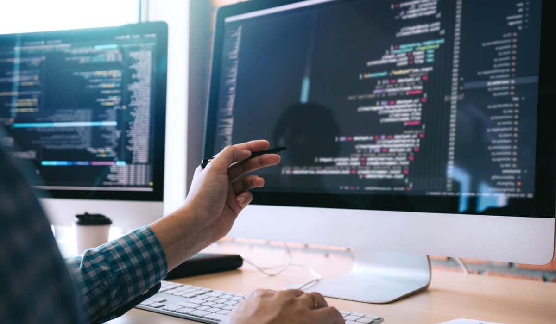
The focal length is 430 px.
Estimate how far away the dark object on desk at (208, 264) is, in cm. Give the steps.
Endpoints: (167, 274), (243, 261)
True size: about 17.0 cm
Apparent size = sqrt((243 - 167)^2 + (274 - 261)^2) = 77 px
Distance = focal length * true size / apparent size = 430 * 17.0 / 77 = 94.9 cm
